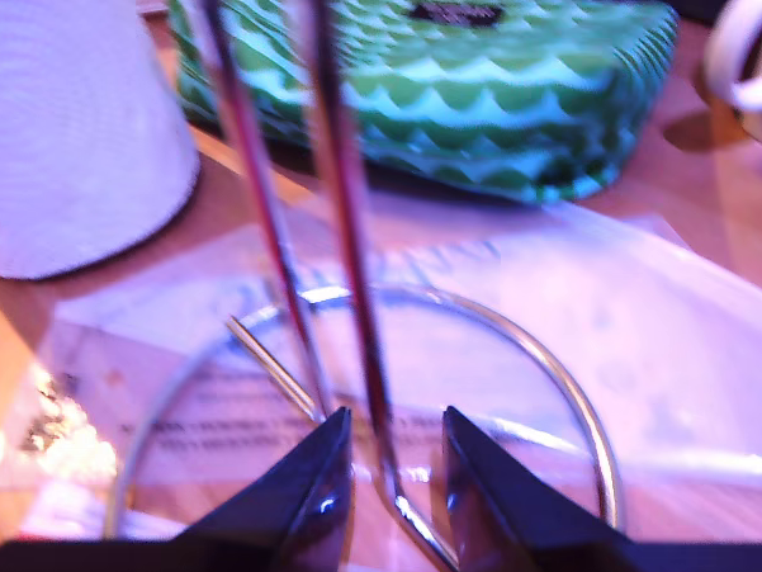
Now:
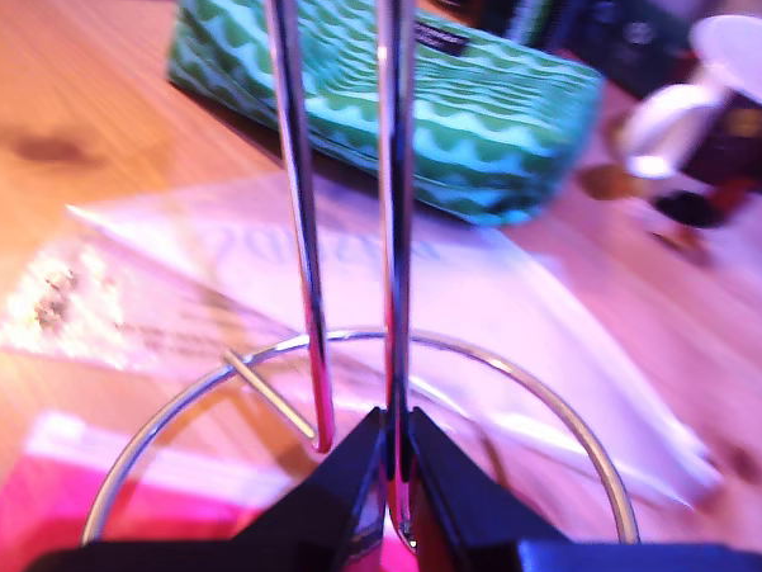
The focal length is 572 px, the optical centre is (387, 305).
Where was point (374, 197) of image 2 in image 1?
[404, 196]
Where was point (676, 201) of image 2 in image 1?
out of view
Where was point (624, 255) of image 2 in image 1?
[746, 215]
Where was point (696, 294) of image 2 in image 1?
out of view
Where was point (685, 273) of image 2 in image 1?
out of view
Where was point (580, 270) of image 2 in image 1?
[683, 241]
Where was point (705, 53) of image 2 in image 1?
out of view
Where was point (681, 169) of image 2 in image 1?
out of view
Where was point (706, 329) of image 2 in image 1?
out of view
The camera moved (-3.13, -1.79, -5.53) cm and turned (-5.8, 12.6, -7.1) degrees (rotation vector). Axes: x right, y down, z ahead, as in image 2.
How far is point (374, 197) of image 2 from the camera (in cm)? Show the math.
In image 1: (404, 196)
Lens distortion: small
With the camera's turn undone = (404, 196) rotated by (5.8, -12.6, 7.1) degrees = (294, 127)
Disparity in x = 294 - 374 = -80 px
Pixels from centre = 294 - 387 = -93 px
Depth = (focal length × move right - pixels from centre × move ahead) / disparity = (572 × (-3.13) - (-93) × (-5.53)) / (-80) = (-1790.36 - 514.29) / (-80) = -2304.65 / (-80) = 28.8 cm
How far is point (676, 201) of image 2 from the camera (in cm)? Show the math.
In image 1: out of view, so can't triangulate
Depth ≈ 30.6 cm
